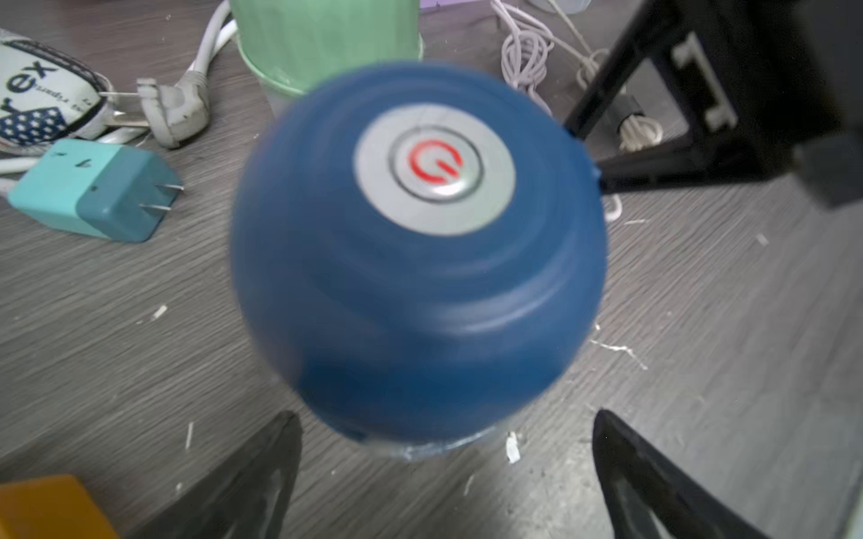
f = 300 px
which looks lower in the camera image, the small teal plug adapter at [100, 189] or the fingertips The fingertips
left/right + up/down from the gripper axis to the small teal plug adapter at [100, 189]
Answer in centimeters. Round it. Left by 16 cm / up by 5 cm
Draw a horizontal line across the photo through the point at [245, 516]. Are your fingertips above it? Yes
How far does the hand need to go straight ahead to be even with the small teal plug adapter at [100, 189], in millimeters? 75 mm
